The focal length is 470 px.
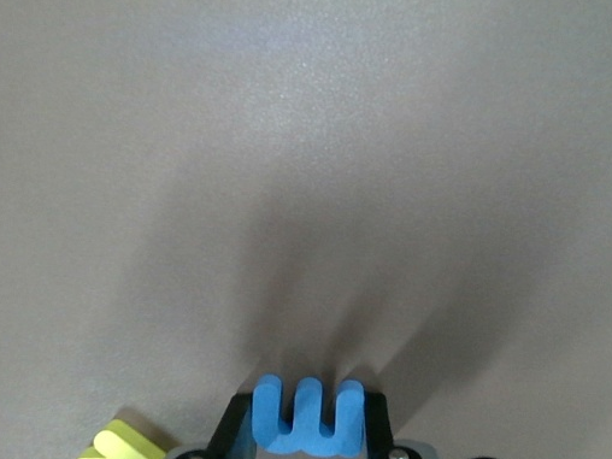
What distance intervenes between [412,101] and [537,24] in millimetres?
43

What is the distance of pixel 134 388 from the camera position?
15.7 cm

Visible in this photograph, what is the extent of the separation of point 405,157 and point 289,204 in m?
0.038

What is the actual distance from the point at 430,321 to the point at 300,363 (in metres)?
0.045

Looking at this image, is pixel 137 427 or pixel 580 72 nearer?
pixel 580 72

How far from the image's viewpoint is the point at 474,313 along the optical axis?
0.480 feet

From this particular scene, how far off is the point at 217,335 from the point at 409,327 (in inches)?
2.45

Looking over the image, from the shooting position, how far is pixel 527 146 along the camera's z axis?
0.455ft

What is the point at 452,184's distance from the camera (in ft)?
0.465

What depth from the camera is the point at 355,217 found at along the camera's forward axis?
0.476ft

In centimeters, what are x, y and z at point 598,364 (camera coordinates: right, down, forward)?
(9.7, 4.5, 14.5)

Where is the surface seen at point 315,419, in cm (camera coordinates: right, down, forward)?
(0.3, 6.1, 14.6)

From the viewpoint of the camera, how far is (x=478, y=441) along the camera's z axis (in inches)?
5.95

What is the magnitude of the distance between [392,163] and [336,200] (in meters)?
0.020

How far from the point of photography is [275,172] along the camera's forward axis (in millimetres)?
145

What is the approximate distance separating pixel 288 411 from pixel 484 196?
0.095 m

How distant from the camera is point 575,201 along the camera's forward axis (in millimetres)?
140

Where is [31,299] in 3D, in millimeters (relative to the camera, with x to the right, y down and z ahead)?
(-88, 23, 155)

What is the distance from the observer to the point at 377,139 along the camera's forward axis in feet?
0.465
